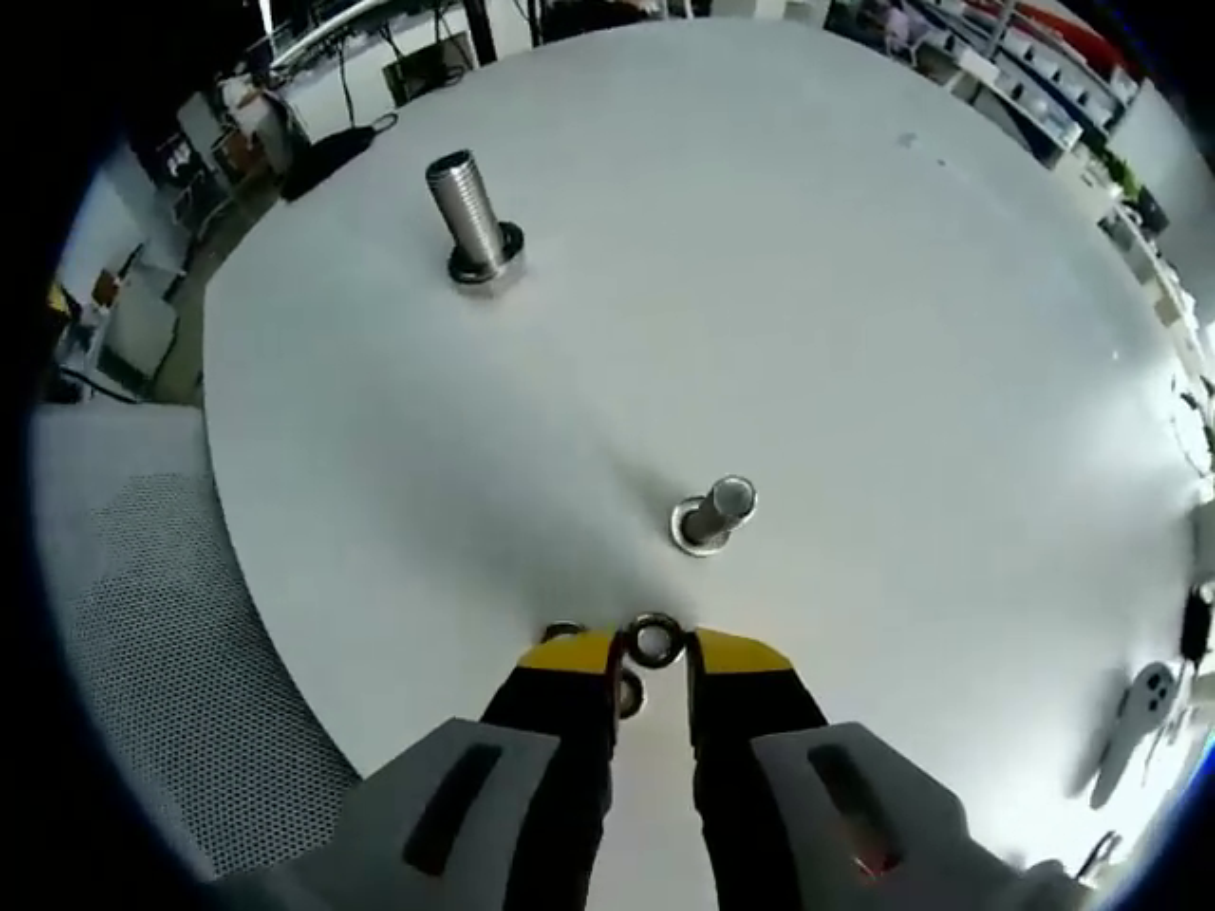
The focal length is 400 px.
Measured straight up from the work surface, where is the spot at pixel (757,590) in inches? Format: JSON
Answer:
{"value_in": 0.0}
